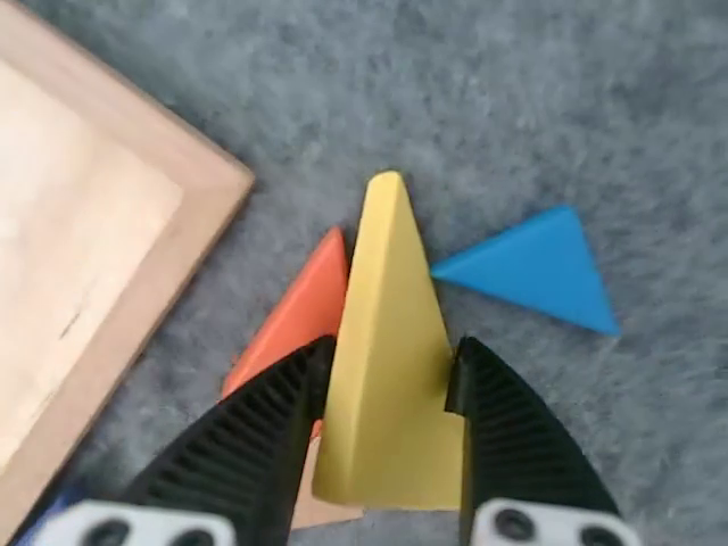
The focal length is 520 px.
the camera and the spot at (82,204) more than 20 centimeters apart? No.
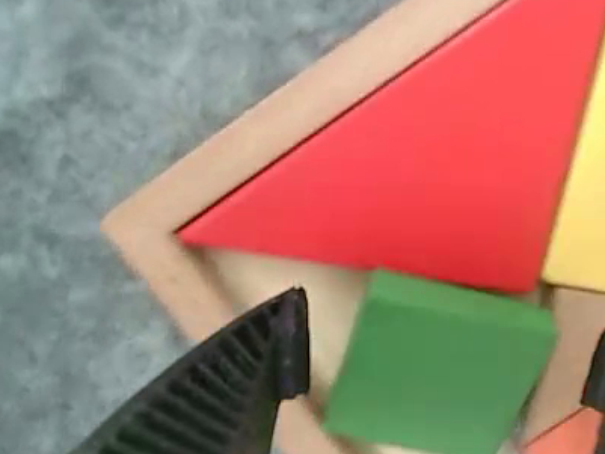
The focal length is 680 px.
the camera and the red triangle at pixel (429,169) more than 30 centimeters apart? No.
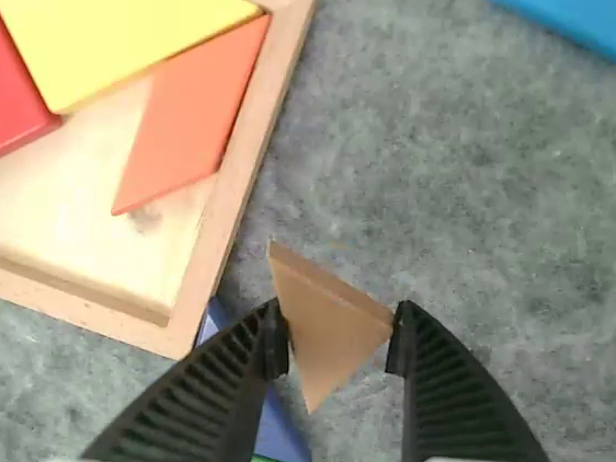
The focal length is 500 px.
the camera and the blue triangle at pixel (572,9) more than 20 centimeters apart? No.
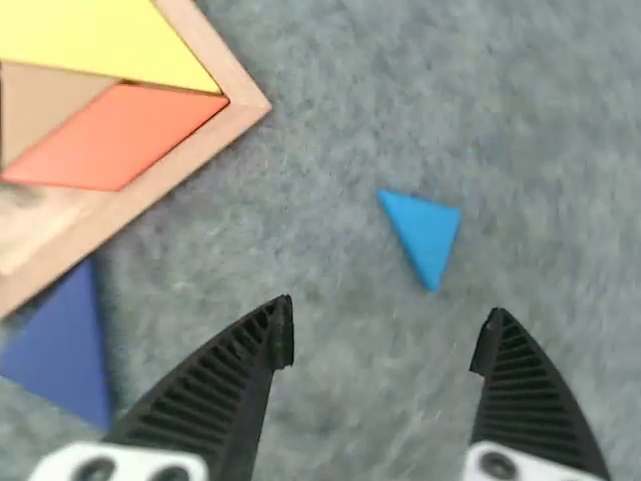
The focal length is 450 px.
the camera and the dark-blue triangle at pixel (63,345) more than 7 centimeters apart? Yes.
